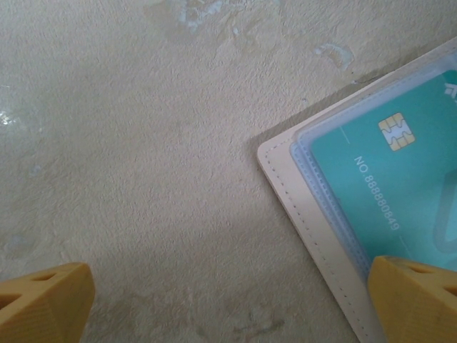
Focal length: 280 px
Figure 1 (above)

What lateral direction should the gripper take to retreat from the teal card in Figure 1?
left

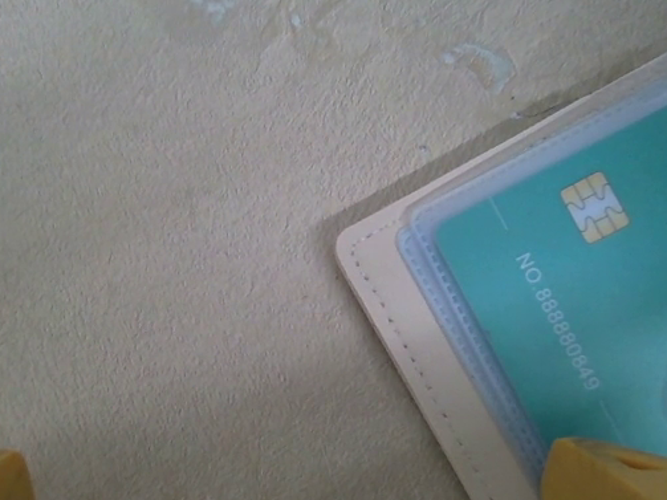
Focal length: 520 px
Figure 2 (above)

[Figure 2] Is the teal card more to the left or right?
right

